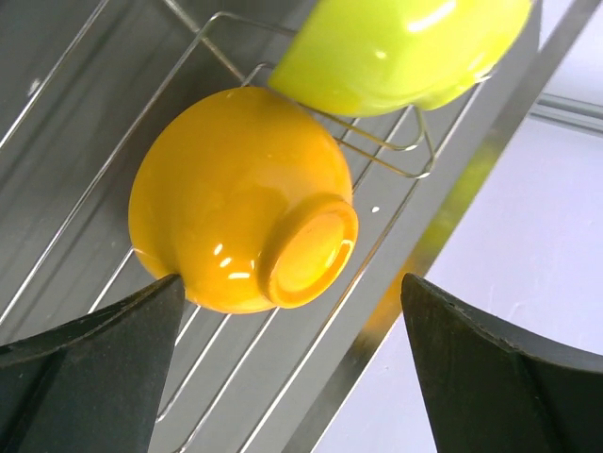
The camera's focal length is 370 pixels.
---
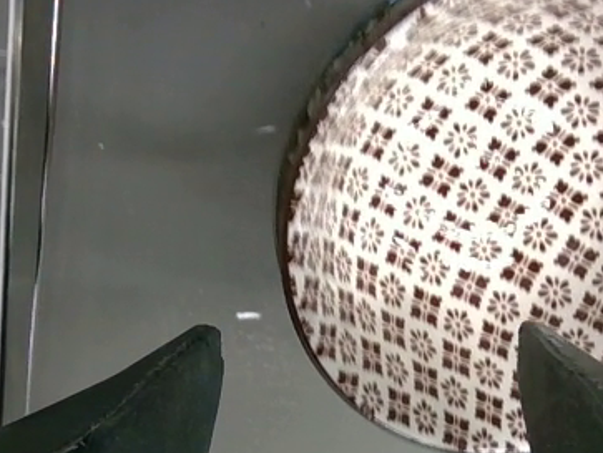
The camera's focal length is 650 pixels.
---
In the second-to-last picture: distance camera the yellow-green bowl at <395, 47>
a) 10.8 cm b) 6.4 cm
a
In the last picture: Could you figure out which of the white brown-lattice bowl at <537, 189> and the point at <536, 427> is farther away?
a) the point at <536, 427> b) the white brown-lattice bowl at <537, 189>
b
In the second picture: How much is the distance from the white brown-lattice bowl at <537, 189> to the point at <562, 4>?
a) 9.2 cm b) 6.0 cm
b
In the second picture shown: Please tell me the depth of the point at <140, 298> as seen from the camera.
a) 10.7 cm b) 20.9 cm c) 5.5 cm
b
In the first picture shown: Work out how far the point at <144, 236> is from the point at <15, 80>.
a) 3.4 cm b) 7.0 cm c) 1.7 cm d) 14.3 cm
b
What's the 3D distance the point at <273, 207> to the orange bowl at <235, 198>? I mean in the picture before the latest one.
1.4 cm
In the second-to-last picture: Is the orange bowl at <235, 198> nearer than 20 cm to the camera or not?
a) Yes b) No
a
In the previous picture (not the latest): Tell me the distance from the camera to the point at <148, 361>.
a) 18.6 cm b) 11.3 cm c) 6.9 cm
b
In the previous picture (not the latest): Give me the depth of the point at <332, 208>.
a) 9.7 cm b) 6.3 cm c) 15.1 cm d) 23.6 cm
c
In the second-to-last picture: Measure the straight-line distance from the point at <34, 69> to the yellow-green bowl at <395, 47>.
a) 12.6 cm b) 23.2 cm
a
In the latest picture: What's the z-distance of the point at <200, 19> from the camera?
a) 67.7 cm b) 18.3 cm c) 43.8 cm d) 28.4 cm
b
